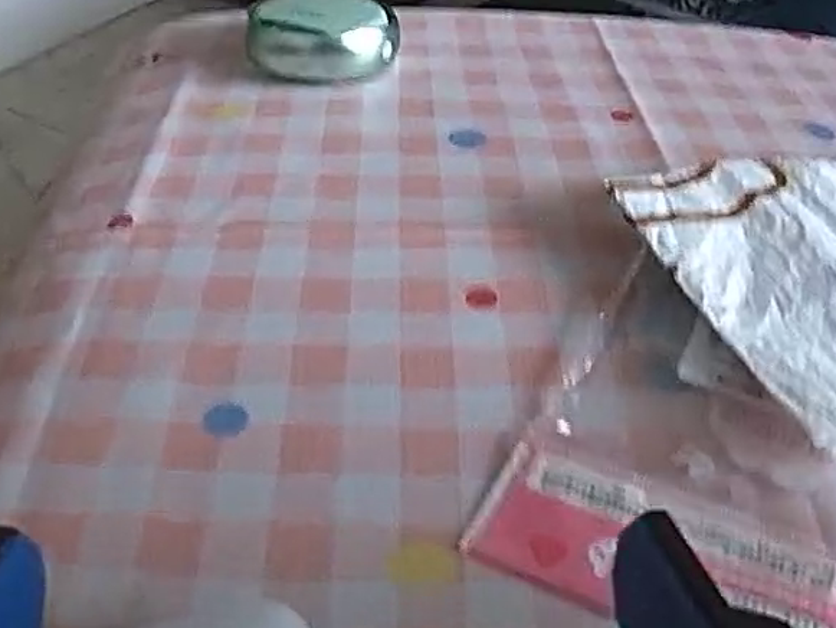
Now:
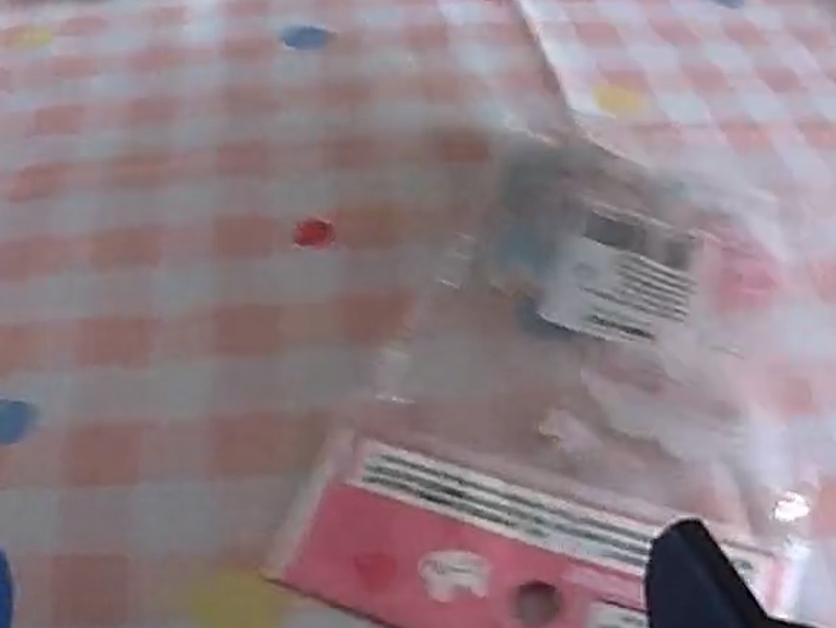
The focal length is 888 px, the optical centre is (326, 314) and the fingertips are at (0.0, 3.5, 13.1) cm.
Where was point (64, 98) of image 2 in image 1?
[257, 166]
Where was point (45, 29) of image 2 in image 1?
[235, 106]
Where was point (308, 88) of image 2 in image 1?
[470, 180]
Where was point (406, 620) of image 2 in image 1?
[574, 589]
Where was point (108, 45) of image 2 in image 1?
[294, 126]
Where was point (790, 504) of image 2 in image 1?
out of view
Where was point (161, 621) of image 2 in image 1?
[362, 578]
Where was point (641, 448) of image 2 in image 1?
[754, 478]
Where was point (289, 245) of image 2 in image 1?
[462, 304]
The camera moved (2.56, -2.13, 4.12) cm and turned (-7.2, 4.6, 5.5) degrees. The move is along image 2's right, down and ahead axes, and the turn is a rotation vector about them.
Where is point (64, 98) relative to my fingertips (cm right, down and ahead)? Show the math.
Same point in image 1: (257, 166)
Lens distortion: too large to triangulate
Depth by eye ≈ 26.2 cm
Right of the camera ≈ -8.2 cm
Down from the camera ≈ -6.7 cm
From the fingertips = (right, down, depth) − fingertips = (-8.2, -6.7, 26.2) − (0.0, 3.5, 13.1) = (-8.2, -10.2, 13.1) cm
Between the fingers? no
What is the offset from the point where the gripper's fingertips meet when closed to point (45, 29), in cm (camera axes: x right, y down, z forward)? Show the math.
Same point in image 1: (235, 106)
Lens distortion: too large to triangulate
Depth by eye ≈ 29.4 cm
Right of the camera ≈ -10.0 cm
Down from the camera ≈ -10.2 cm
From the fingertips = (right, down, depth) − fingertips = (-10.0, -10.2, 29.4) − (0.0, 3.5, 13.1) = (-10.0, -13.7, 16.3) cm
Between the fingers? no
